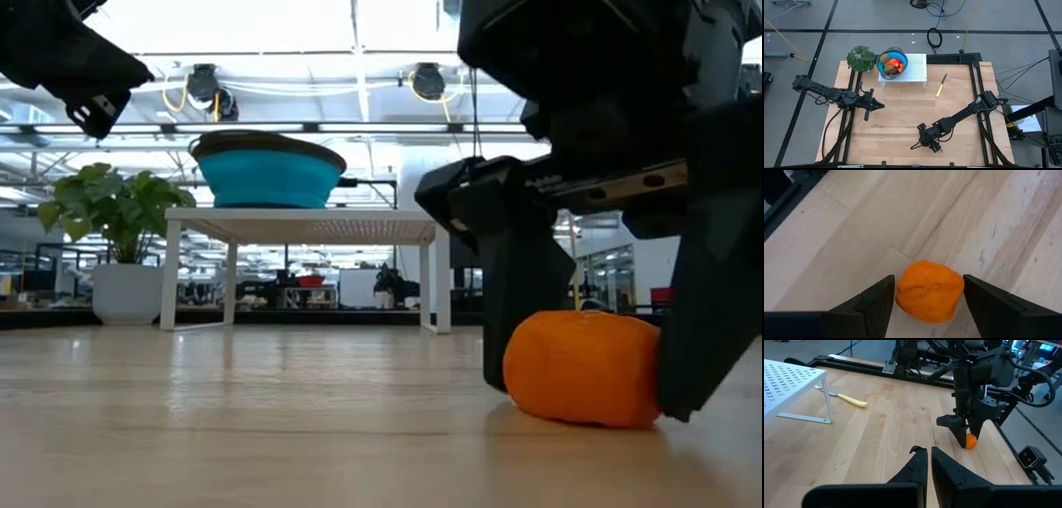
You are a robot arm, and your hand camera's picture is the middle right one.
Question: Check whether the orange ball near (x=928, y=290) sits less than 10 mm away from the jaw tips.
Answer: nope

